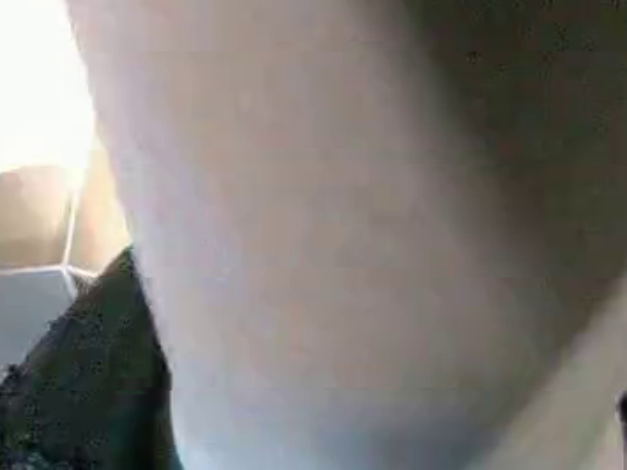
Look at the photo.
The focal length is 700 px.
[request] Need depth of pixel (37, 453) from the camera. [inches] Leave out the unit.
[reply] 2.9
[request] Roughly how far is pixel (37, 453) from pixel (57, 379) in the actual scene in inches? Leave out the unit.
[reply] 0.4
[request] So how far away from us is pixel (82, 401) in this picture in inches? Leave out the unit.
[reply] 3.1
